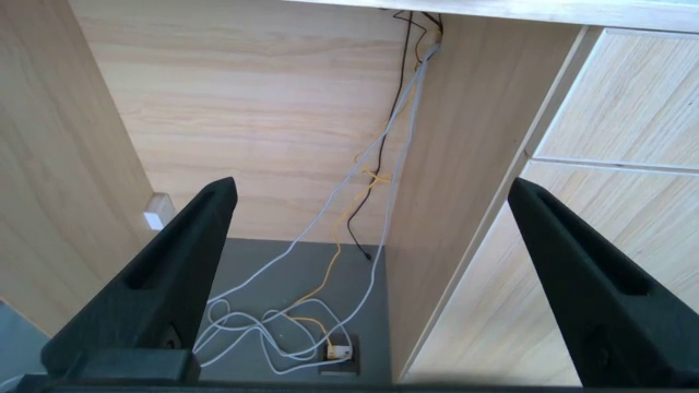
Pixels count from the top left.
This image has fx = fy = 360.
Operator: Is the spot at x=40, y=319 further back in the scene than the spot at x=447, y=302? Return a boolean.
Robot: True
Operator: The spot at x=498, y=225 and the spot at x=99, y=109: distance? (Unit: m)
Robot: 0.864
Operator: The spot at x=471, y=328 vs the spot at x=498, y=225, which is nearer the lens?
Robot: spot at x=498, y=225
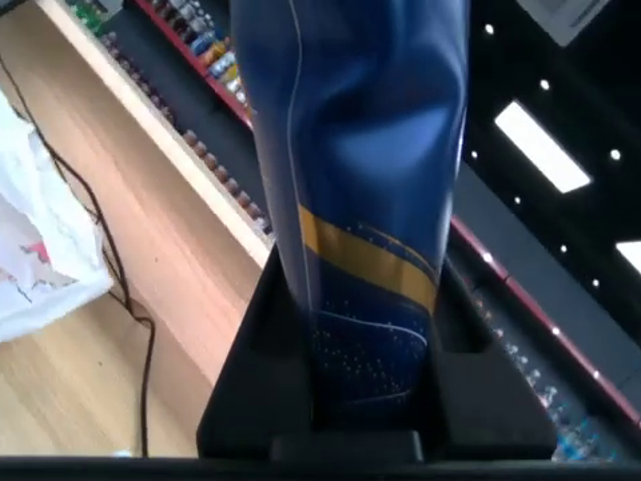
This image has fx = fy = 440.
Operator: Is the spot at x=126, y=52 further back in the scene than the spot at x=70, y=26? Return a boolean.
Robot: True
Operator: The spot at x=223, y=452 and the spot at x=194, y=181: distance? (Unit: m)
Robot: 0.444
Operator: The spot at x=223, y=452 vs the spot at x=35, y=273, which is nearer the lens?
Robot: spot at x=223, y=452
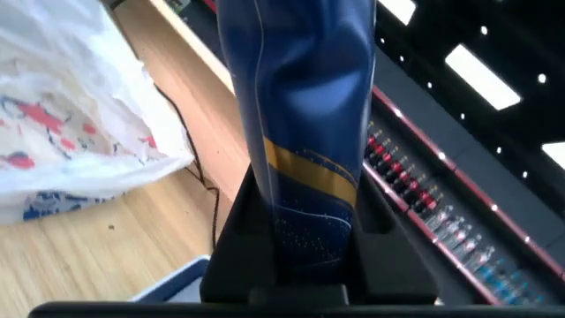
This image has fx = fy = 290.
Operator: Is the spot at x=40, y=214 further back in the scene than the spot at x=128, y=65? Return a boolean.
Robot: False
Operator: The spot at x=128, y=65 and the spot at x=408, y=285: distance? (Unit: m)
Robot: 0.393
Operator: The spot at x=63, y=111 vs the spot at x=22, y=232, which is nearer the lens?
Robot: spot at x=22, y=232
